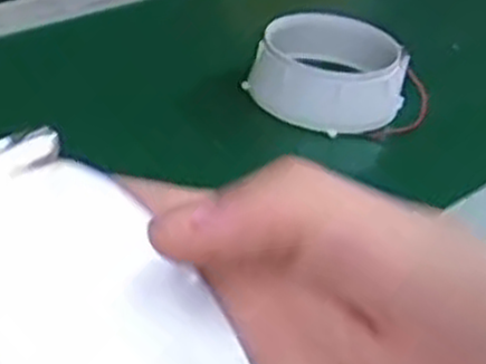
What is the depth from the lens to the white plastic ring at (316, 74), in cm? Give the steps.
Opposite edges: (247, 74), (406, 74)
Actual span across the view ≈ 13.6 cm
Apparent span = 406 - 247 = 159 px
Focal length ≈ 900 px
Distance from the camera = focal length · actual span / apparent span = 900 · 13.6 / 159 = 77.0 cm
